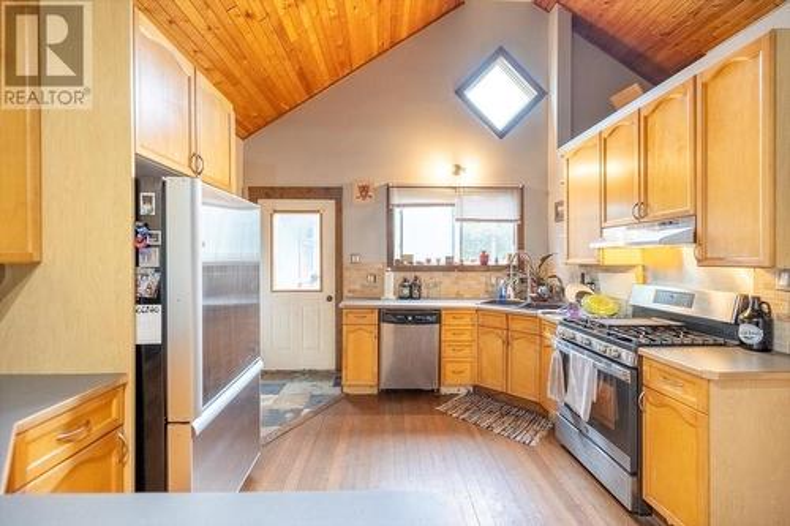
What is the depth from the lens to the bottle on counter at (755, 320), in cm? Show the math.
Edge pixels: (754, 295), (754, 350)
Actual span across the line of sight ≈ 26.4 cm
Span in pixels = 350 - 295 = 55 px
Focal length ≈ 450 px
Distance from the camera = focal length × actual span / span in pixels = 450 × 26.4 / 55 = 216.0 cm
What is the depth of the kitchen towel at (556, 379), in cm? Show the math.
Edge pixels: (557, 349), (555, 403)
Actual span across the line of sight ≈ 37.9 cm
Span in pixels = √((557 - 555)² + (403 - 349)²) = 54 px
Distance from the camera = focal length × actual span / span in pixels = 450 × 37.9 / 54 = 315.8 cm
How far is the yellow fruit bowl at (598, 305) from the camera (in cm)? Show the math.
Edge pixels: (580, 302), (619, 309)
Actual span across the line of sight ≈ 29.1 cm
Span in pixels = √((619 - 580)² + (309 - 302)²) = 40 px
Distance from the camera = focal length × actual span / span in pixels = 450 × 29.1 / 40 = 327.4 cm
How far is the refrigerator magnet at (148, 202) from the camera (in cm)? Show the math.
Edge pixels: (147, 191), (147, 215)
Actual span across the line of sight ≈ 9.1 cm
Span in pixels = 215 - 191 = 24 px
Distance from the camera = focal length × actual span / span in pixels = 450 × 9.1 / 24 = 170.6 cm
